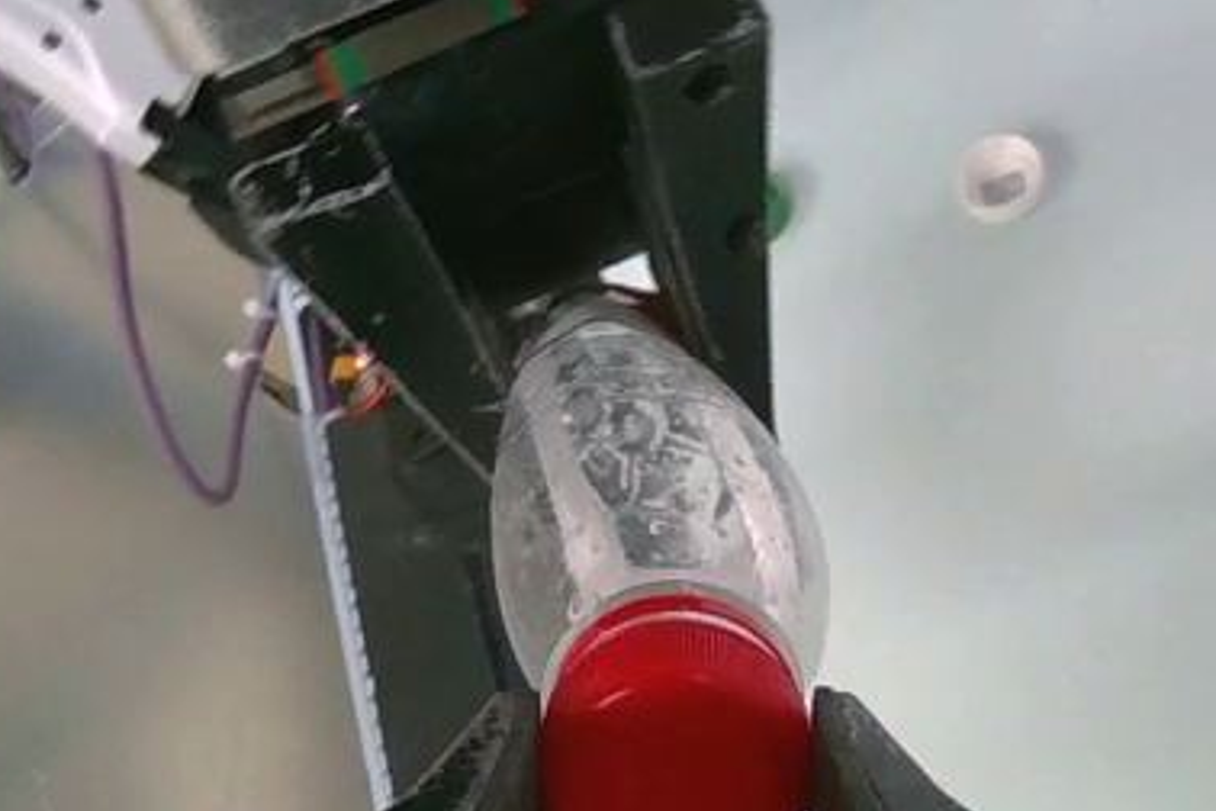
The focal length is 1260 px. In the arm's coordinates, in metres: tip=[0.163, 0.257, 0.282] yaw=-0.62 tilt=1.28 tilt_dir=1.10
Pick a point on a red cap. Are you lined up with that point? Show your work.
Red cap: at (673, 748)
Where the gripper would land if lowered straight down: (679, 712)
Offset right in the picture ≈ 0.003 m
Offset up in the picture ≈ -0.005 m
Picture right, in the arm's axes = (cos(yaw), sin(yaw)) = (cos(-0.62), sin(-0.62)) = (0.814, -0.581)
Picture up, in the arm's axes = (-sin(yaw), cos(yaw)) = (0.581, 0.814)
Move = offset right × picture right + offset up × picture up = 0.003 × (0.814, -0.581) + (-0.005) × (0.581, 0.814) = (0.000, -0.006) m
New position = tip + move = (0.163, 0.257) + (0.000, -0.006) = (0.163, 0.251) m
Distance to move = √(0.000² + (-0.006)²) = 0.006 m
Lined up (within 0.02 m)? 0.006 < 0.02, so yes
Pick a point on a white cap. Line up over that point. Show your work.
White cap: at (1002, 178)
Where the gripper would land if lowered straight down: (679, 712)
Offset right in the picture ≈ 0.001 m
Offset up in the picture ≈ 0.255 m
Picture right, in the arm's axes = (cos(yaw), sin(yaw)) = (cos(-0.62), sin(-0.62)) = (0.814, -0.581)
Picture up, in the arm's axes = (-sin(yaw), cos(yaw)) = (0.581, 0.814)
Move = offset right × picture right + offset up × picture up = 0.001 × (0.814, -0.581) + 0.255 × (0.581, 0.814) = (0.149, 0.207) m
New position = tip + move = (0.163, 0.257) + (0.149, 0.207) = (0.312, 0.464) m
Distance to move = √(0.149² + 0.207²) = 0.255 m
Lined up already (within 0.02 m)? 0.255 ≥ 0.02, so no
